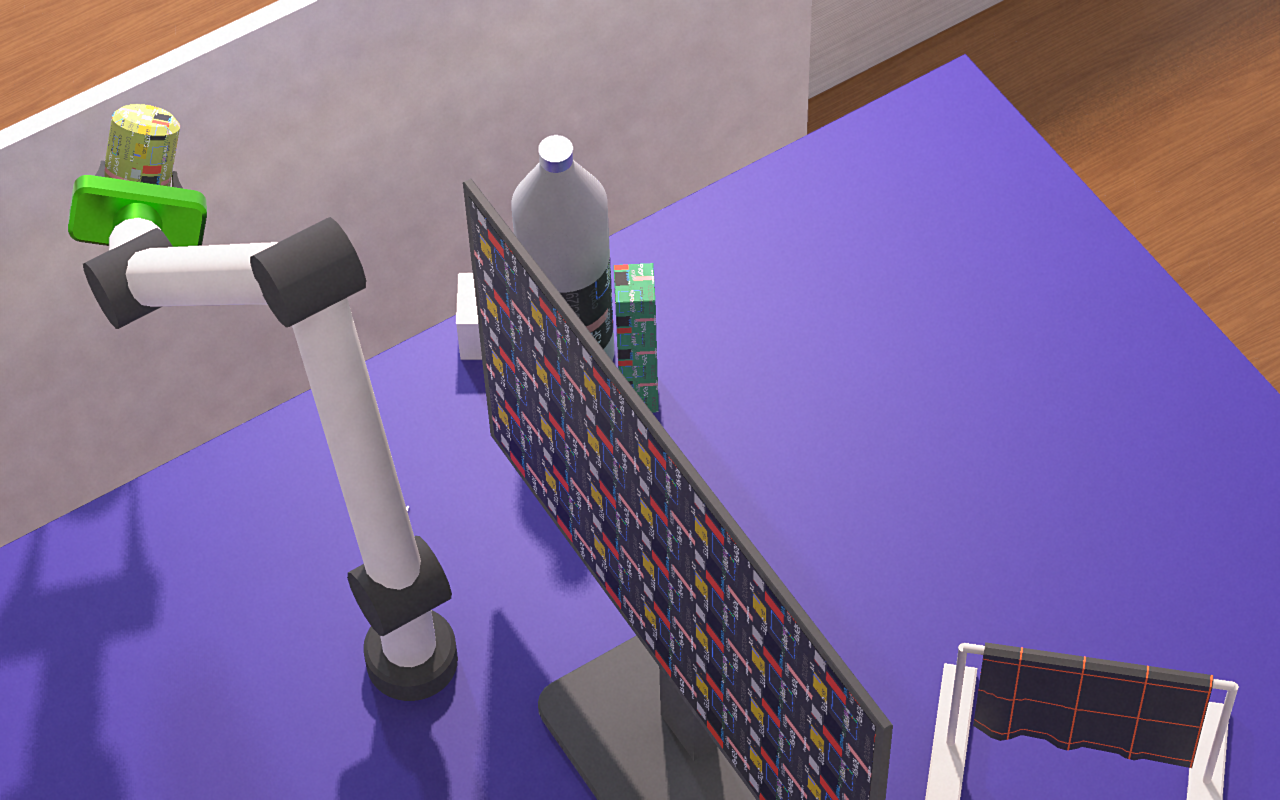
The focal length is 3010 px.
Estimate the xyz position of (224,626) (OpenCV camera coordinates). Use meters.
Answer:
(-0.383, 0.209, 2.778)

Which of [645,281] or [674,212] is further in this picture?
[674,212]

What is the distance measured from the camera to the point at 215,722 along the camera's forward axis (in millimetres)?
2721

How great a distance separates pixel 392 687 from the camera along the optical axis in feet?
8.890

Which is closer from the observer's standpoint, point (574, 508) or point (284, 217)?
point (574, 508)

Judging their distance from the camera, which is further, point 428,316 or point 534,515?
point 428,316

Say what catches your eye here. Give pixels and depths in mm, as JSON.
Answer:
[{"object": "monitor", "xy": [659, 577], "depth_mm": 2464}]

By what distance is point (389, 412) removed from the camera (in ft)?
9.547

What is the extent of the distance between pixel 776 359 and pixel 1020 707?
501 millimetres

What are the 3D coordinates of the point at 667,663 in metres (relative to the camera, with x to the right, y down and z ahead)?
(0.023, 0.224, 2.565)

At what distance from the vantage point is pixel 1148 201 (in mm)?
4125

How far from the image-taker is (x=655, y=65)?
3.381m

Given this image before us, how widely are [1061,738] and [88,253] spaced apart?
1.124 meters

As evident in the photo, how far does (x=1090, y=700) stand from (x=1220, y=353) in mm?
511

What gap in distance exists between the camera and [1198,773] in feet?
8.722

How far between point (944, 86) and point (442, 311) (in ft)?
2.279

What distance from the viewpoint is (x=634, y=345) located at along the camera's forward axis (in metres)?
2.810

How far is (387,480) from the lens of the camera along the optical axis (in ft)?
8.283
